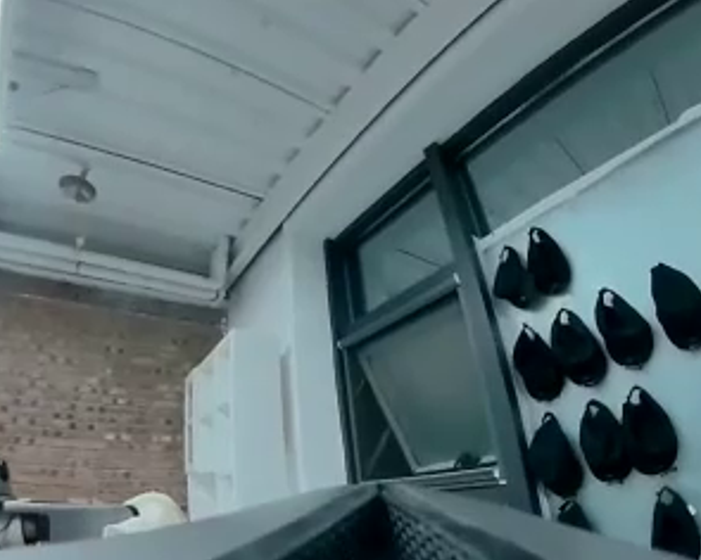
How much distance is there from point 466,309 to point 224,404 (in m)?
1.253

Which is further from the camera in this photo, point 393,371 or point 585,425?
point 393,371

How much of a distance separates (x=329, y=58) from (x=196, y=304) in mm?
2113

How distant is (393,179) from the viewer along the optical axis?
6.372 feet

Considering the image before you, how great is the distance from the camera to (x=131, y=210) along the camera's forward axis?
91.82 inches

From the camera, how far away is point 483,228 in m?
1.577

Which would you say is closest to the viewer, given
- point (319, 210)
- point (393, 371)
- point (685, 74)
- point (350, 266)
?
point (685, 74)

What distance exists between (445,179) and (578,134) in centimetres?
60.9

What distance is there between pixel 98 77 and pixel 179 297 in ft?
5.377

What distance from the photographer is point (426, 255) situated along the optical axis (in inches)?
73.70

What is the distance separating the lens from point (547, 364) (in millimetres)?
1085

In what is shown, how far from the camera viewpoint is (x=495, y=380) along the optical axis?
1.163 meters

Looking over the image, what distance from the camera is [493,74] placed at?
1.393 meters

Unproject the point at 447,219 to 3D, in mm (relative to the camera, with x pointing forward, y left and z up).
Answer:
(1526, -419, 268)

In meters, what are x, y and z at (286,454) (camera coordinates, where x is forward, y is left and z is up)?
(1.583, 0.314, -0.818)

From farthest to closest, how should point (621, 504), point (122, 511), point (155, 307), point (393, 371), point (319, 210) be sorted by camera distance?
point (155, 307)
point (319, 210)
point (393, 371)
point (621, 504)
point (122, 511)

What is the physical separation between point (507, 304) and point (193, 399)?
1.959 m

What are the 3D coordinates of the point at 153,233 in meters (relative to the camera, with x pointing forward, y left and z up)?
(2.581, 1.485, 0.363)

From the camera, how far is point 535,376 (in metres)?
1.100

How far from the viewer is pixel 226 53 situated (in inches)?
59.80

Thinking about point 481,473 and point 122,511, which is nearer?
point 122,511

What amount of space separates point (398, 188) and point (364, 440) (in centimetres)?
138.1

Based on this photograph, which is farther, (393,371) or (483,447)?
(393,371)
